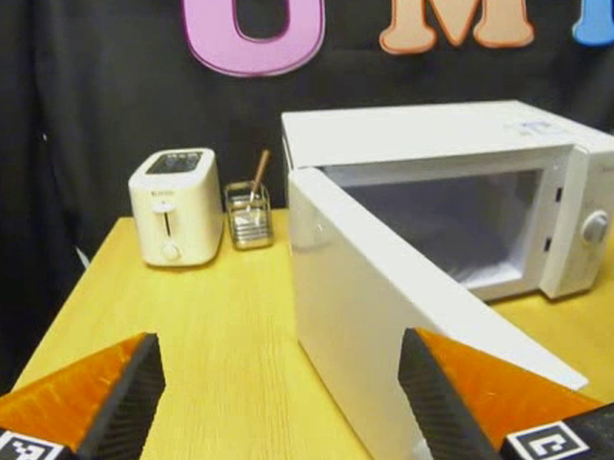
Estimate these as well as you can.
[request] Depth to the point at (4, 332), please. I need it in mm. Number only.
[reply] 669
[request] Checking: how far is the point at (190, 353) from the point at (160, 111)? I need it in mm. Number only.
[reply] 531
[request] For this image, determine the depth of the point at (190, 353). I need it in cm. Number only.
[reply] 50.6
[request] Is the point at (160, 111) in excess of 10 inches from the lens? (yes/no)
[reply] Yes.
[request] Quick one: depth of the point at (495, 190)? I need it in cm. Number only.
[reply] 59.6
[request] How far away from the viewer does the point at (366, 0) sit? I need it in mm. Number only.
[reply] 717
